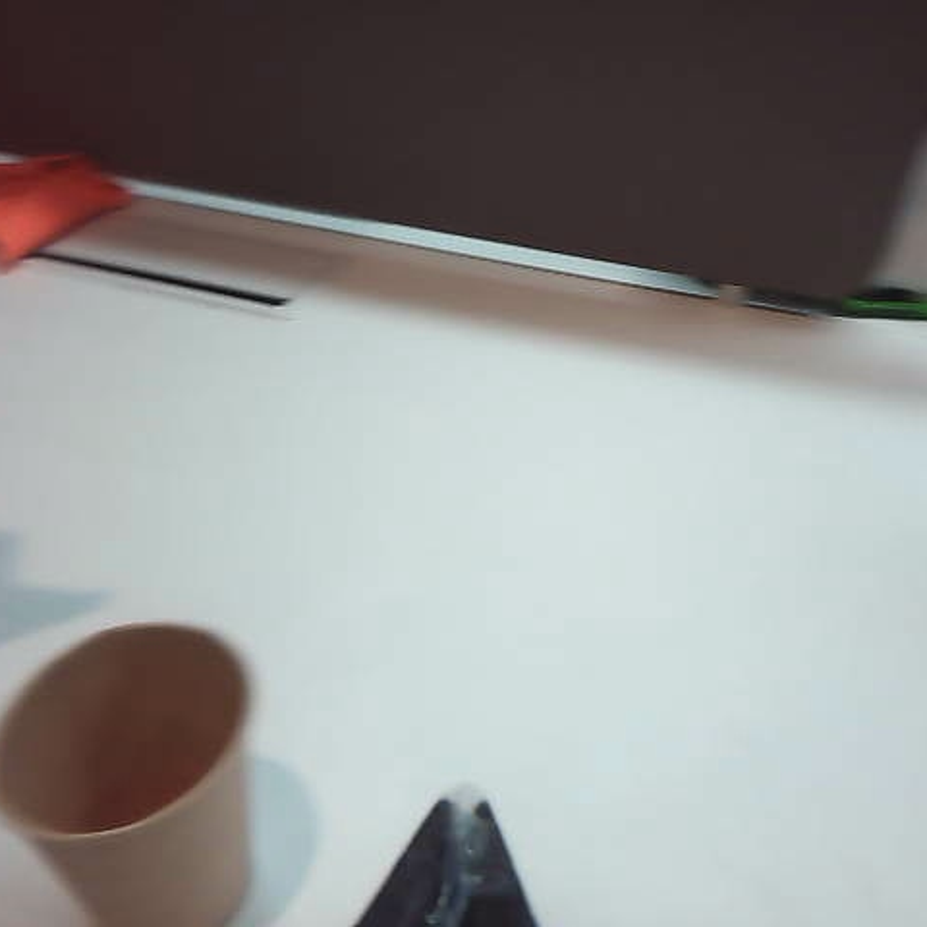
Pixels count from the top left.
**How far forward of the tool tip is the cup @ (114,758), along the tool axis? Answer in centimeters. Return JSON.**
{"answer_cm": 14.4}

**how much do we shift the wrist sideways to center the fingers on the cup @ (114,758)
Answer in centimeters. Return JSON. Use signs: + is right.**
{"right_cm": -14.4}

